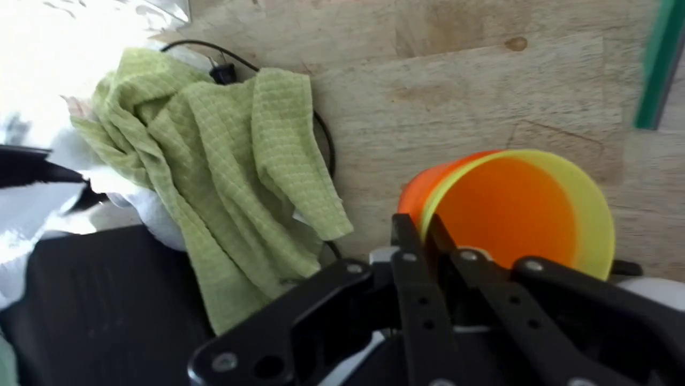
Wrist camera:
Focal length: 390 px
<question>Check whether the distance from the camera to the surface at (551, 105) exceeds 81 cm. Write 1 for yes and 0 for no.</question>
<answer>0</answer>
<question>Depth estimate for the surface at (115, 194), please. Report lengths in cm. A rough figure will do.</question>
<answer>I'd estimate 35 cm.</answer>
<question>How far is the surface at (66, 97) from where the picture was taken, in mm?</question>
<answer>Around 402 mm.</answer>
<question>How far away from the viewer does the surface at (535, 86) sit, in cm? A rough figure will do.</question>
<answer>I'd estimate 34 cm.</answer>
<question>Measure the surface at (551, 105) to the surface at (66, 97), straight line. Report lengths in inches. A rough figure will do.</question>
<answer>Roughly 18 in in a straight line.</answer>
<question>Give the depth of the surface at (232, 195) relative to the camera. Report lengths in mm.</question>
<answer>That's 370 mm.</answer>
